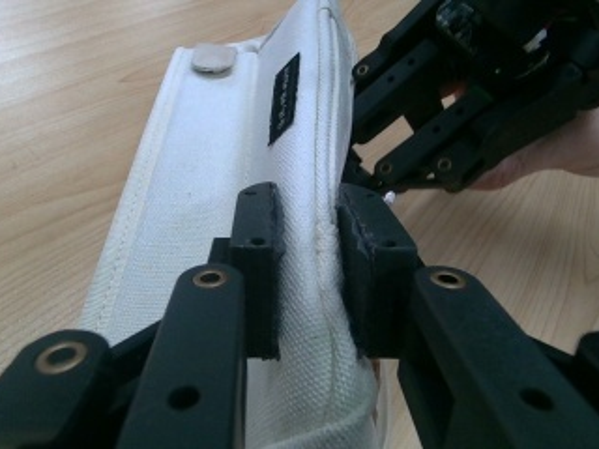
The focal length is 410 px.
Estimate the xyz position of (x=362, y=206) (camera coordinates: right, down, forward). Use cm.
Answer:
(1.5, -0.4, 10.1)

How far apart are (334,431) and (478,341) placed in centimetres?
3.9

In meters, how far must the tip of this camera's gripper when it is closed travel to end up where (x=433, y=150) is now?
0.07

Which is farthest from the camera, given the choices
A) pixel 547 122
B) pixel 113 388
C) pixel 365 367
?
pixel 547 122

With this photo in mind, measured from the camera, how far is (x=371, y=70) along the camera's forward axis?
0.615ft

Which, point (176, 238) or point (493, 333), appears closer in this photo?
point (493, 333)

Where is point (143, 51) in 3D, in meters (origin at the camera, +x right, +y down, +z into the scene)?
(-0.105, -0.116, 0.266)

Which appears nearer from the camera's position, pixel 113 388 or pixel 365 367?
pixel 113 388

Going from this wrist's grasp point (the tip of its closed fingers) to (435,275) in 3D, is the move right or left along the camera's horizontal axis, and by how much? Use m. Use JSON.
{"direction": "right", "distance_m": 0.021}

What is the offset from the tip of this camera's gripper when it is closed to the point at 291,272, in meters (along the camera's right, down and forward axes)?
(-0.007, 0.005, -0.013)

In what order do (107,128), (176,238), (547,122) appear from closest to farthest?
(547,122) → (176,238) → (107,128)

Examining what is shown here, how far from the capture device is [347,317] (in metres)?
0.09

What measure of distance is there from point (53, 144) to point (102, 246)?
68 millimetres

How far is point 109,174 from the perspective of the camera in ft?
0.66

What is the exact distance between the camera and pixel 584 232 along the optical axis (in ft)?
0.91

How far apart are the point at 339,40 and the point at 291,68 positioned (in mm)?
24

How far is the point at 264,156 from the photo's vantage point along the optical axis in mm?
153

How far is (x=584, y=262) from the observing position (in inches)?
10.26

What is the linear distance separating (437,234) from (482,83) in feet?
0.34

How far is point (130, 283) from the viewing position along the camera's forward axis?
6.50 inches

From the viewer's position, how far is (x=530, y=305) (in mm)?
228

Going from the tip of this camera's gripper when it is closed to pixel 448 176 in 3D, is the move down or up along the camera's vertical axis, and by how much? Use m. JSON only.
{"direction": "up", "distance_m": 0.025}

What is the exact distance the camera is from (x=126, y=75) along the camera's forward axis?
247 mm

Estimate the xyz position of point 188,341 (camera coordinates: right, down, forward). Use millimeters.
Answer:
(-17, 18, 61)

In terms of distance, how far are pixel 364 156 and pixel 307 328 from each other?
0.19 meters

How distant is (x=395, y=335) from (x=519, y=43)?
0.398ft
